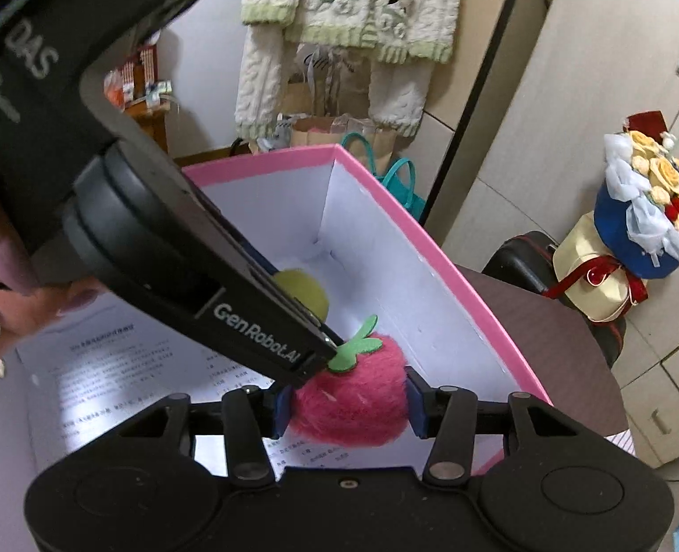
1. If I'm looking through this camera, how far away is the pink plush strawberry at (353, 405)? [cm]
11.5 cm
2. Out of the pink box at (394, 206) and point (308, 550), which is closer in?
point (308, 550)
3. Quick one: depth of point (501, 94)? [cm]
68.1 cm
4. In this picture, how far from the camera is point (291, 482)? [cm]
5.3 cm
